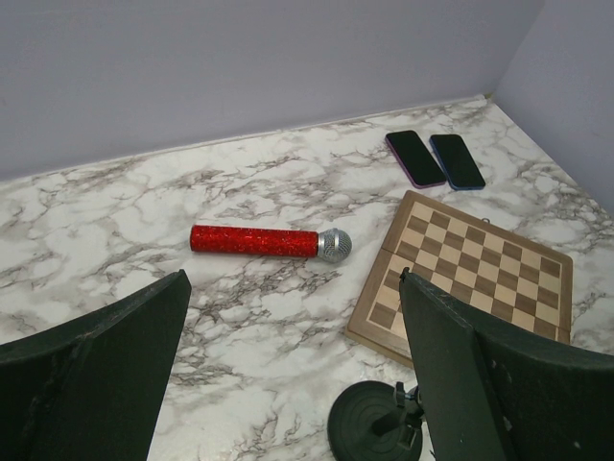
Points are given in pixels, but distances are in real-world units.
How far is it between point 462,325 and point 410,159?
2.205ft

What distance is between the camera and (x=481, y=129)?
2.699 feet

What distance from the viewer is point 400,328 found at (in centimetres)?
49.9

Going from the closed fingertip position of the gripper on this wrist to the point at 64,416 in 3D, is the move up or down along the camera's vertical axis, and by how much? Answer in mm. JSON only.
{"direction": "down", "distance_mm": 18}

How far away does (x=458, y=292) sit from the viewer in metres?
0.542

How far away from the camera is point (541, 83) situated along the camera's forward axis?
2.656 ft

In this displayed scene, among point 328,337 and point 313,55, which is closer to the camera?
point 328,337

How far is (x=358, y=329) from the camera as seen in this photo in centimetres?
49.2

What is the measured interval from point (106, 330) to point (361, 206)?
58.0 centimetres

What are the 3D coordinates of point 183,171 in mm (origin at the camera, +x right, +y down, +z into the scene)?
(-219, -110, 651)

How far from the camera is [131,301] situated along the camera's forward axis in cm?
11.1

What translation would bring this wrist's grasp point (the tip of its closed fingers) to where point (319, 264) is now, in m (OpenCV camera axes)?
(0.022, 0.026, 0.422)

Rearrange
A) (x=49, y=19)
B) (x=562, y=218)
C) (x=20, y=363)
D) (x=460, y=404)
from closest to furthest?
(x=20, y=363), (x=460, y=404), (x=49, y=19), (x=562, y=218)

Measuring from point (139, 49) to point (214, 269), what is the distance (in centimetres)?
33.3

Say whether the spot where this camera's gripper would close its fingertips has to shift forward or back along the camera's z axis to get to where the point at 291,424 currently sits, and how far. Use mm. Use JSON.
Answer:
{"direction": "forward", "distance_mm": 290}

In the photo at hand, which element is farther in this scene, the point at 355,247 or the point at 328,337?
the point at 355,247

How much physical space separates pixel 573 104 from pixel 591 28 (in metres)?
0.135

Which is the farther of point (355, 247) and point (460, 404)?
point (355, 247)

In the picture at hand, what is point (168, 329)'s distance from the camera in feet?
0.424

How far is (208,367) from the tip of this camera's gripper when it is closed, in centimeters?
36.8

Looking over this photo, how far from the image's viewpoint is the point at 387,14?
644mm

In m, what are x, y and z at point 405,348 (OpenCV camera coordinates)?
(0.124, 0.146, 0.485)

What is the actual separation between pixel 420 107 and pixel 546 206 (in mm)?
337

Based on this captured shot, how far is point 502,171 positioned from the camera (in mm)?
748

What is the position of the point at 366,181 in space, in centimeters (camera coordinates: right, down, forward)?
(10.3, -9.7, 68.5)

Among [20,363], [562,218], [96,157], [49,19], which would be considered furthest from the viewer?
[562,218]

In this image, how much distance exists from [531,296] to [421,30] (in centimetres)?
50.9
